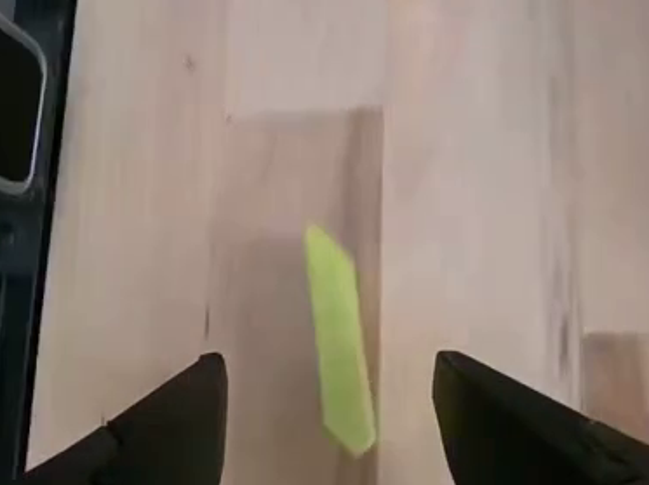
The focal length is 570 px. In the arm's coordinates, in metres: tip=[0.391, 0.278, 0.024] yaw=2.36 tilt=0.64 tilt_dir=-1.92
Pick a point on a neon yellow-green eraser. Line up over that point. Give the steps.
Neon yellow-green eraser: pixel (338, 341)
Spot straight below the gripper: (361, 380)
Gap right in the image ≈ -0.006 m
Gap up in the image ≈ 0.009 m
Image right, in the arm's axes = (cos(yaw), sin(yaw)) = (cos(2.36), sin(2.36)) = (-0.710, 0.704)
Image up, in the arm's axes = (-sin(yaw), cos(yaw)) = (-0.704, -0.710)
Move = gap right · image right + gap up · image up = -0.006 · (-0.710, 0.704) + 0.009 · (-0.704, -0.710) = (-0.002, -0.011) m
Target = tip + move = (0.391, 0.278) + (-0.002, -0.011) = (0.389, 0.267) m
Length of the move = √((-0.002)² + (-0.011)²) = 0.011 m
Lined up already (within 0.02 m)? 0.011 < 0.02, so yes
